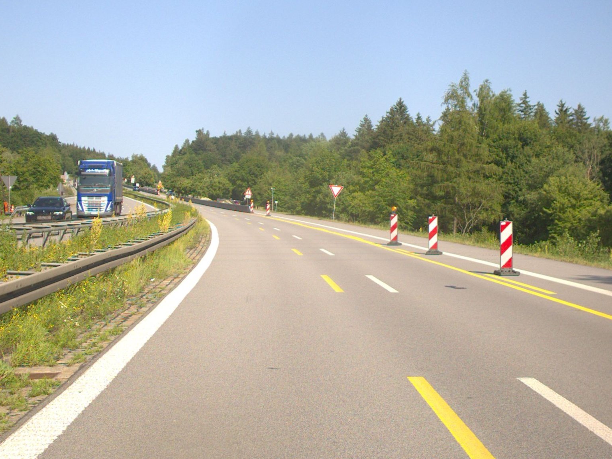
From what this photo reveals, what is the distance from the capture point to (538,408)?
34.2 feet

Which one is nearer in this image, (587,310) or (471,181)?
(587,310)

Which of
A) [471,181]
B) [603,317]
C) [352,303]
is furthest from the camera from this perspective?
[471,181]

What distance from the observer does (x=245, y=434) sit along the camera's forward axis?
938cm

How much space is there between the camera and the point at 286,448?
29.0 feet

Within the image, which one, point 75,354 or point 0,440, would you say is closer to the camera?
point 0,440

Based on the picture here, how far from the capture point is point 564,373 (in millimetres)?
12685

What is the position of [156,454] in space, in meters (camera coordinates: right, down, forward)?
(-0.94, 1.41, 8.59)

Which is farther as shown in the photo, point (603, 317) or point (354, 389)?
point (603, 317)

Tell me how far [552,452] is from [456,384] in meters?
3.31

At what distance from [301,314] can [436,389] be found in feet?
25.4

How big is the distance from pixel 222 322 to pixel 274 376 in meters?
5.85

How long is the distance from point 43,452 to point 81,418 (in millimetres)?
1370

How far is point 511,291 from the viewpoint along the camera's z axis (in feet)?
80.7

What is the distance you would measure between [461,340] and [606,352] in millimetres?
1923

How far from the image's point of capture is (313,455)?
8387mm

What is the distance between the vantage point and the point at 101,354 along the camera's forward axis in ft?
46.2

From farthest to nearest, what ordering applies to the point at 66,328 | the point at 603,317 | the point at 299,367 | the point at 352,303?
1. the point at 352,303
2. the point at 603,317
3. the point at 66,328
4. the point at 299,367

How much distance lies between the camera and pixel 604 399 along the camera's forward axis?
11.0m

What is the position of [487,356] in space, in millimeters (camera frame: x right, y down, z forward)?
(1871, 1306, 14123)

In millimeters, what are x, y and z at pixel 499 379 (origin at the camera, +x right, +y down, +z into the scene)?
(1750, 1343, 12368)

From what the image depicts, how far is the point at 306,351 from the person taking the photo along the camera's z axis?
1465 centimetres

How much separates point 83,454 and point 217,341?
278 inches
